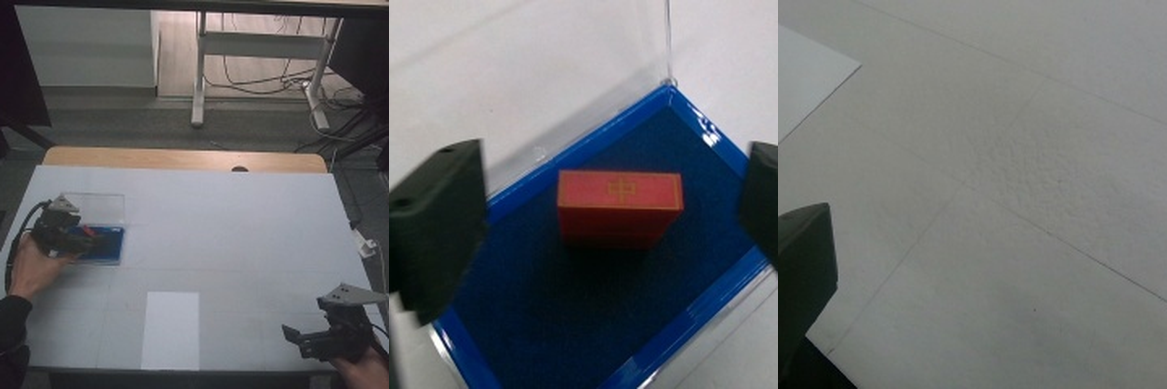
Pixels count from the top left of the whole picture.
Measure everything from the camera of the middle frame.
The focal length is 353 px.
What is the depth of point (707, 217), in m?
0.14
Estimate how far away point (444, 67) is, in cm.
17.6
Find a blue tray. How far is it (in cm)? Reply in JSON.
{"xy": [723, 284], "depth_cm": 12.4}
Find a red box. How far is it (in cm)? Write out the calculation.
Position in the image: (619, 208)
Endpoints: (558, 208), (683, 208)
Apparent size = 683 - 558 = 125 px
Real size ≈ 3.3 cm
Depth = focal length × real size / apparent size = 353 × 3.3 / 125 = 9.3 cm
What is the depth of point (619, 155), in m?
0.14
